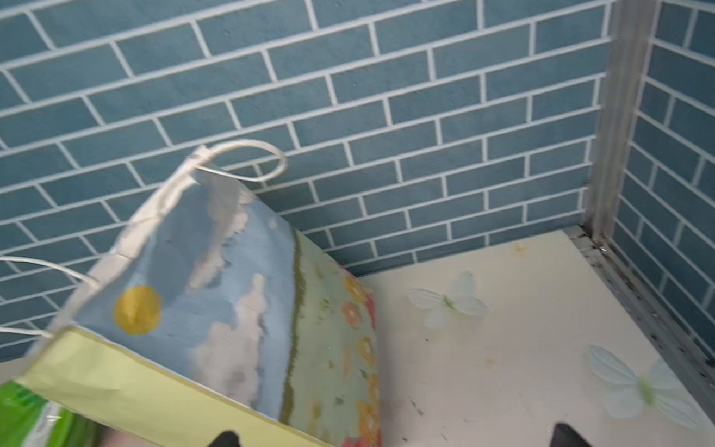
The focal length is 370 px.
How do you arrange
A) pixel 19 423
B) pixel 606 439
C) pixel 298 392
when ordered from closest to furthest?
pixel 298 392 → pixel 606 439 → pixel 19 423

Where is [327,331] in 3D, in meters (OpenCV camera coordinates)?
(-0.029, 0.103, 0.376)

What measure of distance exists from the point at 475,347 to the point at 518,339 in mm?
56

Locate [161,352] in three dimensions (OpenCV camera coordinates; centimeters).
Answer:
(-11.8, 7.3, 23.1)

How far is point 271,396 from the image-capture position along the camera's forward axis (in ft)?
0.90

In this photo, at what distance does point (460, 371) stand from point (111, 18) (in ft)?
1.79

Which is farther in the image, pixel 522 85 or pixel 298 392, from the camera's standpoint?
pixel 522 85

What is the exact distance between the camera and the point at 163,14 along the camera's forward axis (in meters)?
0.42

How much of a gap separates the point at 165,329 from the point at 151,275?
3.5cm

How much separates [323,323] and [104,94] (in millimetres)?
372

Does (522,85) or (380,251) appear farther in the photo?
(380,251)

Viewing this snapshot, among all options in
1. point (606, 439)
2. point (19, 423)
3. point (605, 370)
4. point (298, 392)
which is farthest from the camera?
point (19, 423)

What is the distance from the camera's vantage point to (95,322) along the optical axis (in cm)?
21.5

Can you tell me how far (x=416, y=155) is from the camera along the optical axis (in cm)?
51.3

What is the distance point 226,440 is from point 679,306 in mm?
596

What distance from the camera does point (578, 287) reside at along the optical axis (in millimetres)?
492

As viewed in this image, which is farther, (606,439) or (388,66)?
(388,66)

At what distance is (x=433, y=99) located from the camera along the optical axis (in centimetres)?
47.1

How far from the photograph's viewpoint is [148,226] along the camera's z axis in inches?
10.75

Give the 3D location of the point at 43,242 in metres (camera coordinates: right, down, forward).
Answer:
(-0.460, 0.027, 0.578)

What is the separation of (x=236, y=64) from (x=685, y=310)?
2.100 ft

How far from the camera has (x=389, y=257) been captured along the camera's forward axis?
0.61m

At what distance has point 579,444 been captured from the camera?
7.8 centimetres
